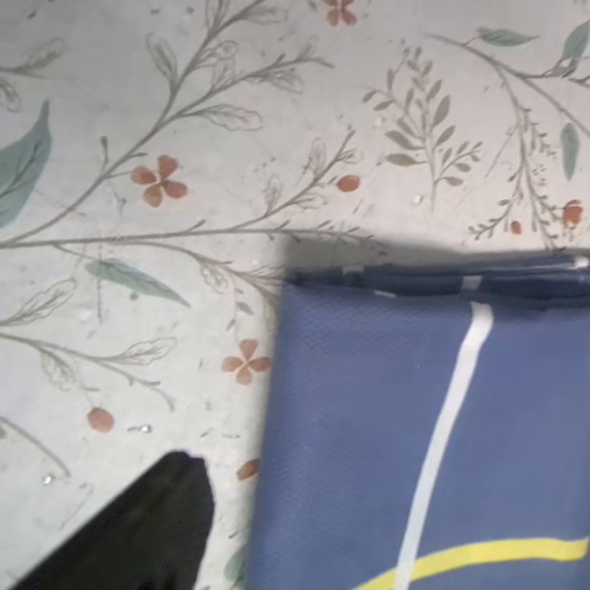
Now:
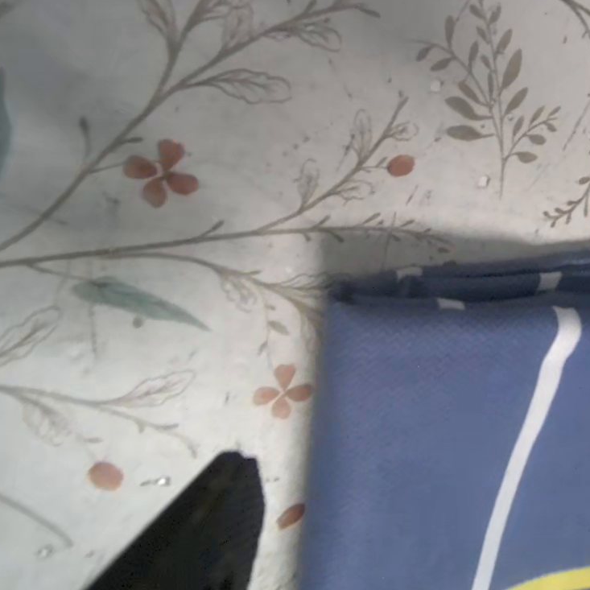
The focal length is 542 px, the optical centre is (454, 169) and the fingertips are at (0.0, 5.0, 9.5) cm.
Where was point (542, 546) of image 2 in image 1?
[466, 515]
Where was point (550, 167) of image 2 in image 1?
[474, 190]
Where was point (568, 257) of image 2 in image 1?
[490, 264]
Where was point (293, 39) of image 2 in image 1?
[265, 83]
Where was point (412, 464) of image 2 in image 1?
[348, 421]
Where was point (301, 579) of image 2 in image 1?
[254, 524]
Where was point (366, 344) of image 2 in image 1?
[312, 319]
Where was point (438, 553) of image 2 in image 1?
[371, 506]
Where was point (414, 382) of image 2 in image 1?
[350, 352]
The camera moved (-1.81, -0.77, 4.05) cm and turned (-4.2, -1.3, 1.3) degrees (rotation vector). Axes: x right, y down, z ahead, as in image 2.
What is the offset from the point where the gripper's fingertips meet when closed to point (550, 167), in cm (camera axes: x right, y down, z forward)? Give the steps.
Match in image 1: (474, 190)
Lens distortion: small
Without the rotation = (474, 190) rotated by (4.2, 1.3, -1.3) degrees = (486, 150)
Parallax in x = 486 - 550 = -64 px
Pixels from centre = 486 - 454 = 32 px
Depth = (focal length · move right - pixels from centre · move ahead) / parallax = (542 · (-1.81) - 32 · 4.05) / (-64) = (-981.02 - 129.6) / (-64) = -1110.62 / (-64) = 17.4 cm
Right of the camera = (x - centre x) · depth / focal length = (550 - 454) · 17.4 / 542 = 3.1 cm
Down from the camera = (y - centre y) · depth / focal length = (167 - 169) · 17.4 / 542 = -0.1 cm
Offset = (right, down, depth) - fingertips = (3.1, -0.1, 17.4) - (0.0, 5.0, 9.5) = (3.1, -5.1, 7.9) cm
If I closed now, would that point be between the fingertips? no
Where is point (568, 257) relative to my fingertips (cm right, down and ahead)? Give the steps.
Match in image 1: (490, 264)
Lens distortion: small
Without the rotation = (490, 264) rotated by (4.2, 1.3, -1.3) degrees = (504, 223)
Parallax in x = 504 - 568 = -64 px
Pixels from centre = 504 - 454 = 50 px
Depth = (focal length · move right - pixels from centre · move ahead) / parallax = (542 · (-1.81) - 50 · 4.05) / (-64) = (-981.02 - 202.5) / (-64) = -1183.52 / (-64) = 18.5 cm
Right of the camera ≈ 3.9 cm
Down from the camera ≈ 2.8 cm
Offset = (right, down, depth) - fingertips = (3.9, 2.8, 18.5) - (0.0, 5.0, 9.5) = (3.9, -2.2, 9.0) cm
If I closed now, would that point be between the fingertips? no
